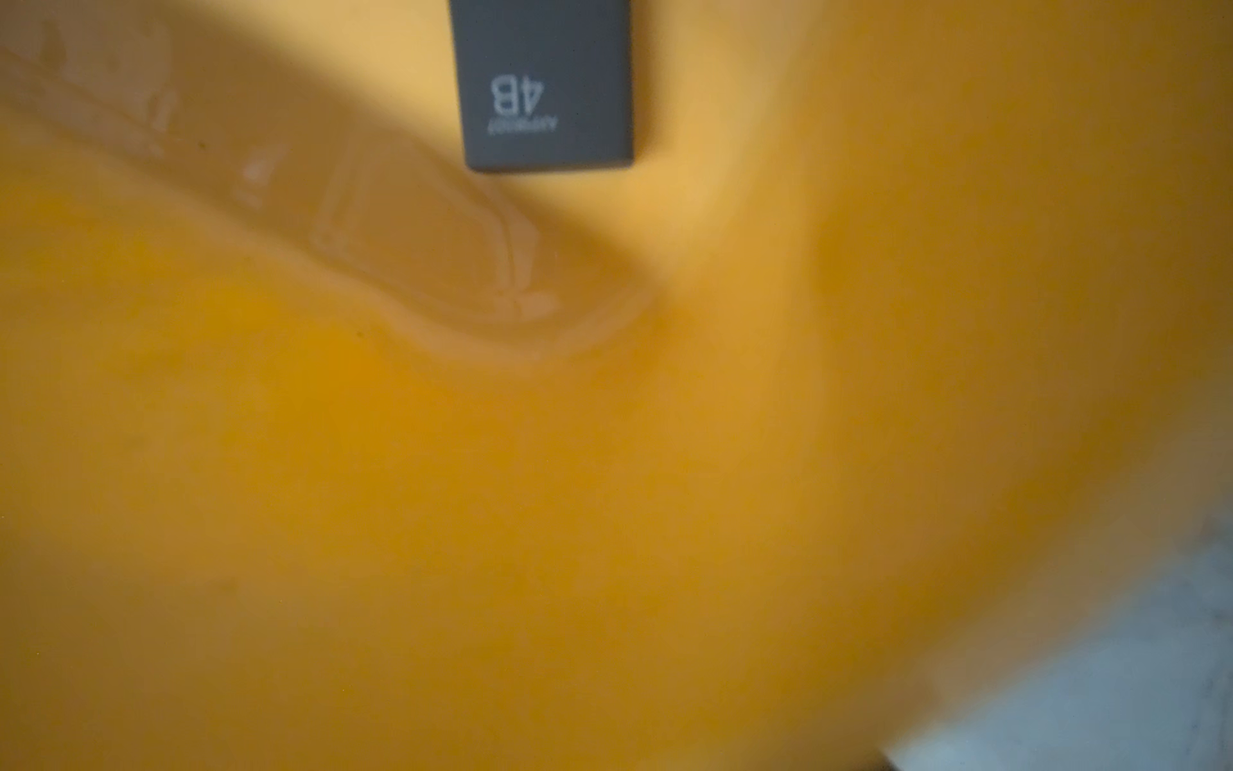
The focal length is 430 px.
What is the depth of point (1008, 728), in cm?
10.9
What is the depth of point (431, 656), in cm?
8.8
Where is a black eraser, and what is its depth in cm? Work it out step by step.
Pixel: (541, 54)
Opposite edges: (458, 86), (630, 80)
Span in pixels = √((630 - 458)² + (86 - 80)²) = 172 px
Physical span ≈ 2.4 cm
Distance from the camera = focal length × physical span / span in pixels = 430 × 2.4 / 172 = 6.0 cm
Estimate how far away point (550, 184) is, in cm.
7.2
